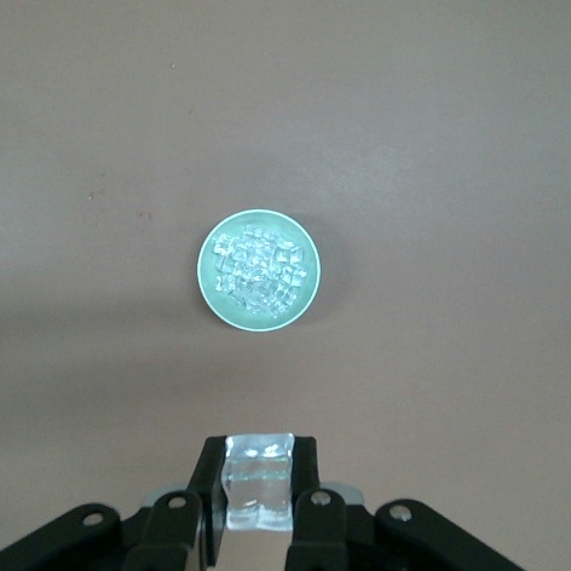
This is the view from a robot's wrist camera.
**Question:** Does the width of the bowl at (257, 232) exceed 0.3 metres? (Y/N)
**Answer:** N.

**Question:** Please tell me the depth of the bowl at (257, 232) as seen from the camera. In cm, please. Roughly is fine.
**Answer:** About 53 centimetres.

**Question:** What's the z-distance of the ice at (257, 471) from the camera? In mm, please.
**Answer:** About 138 millimetres.

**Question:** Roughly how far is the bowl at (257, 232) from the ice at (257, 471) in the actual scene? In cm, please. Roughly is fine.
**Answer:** About 41 centimetres.

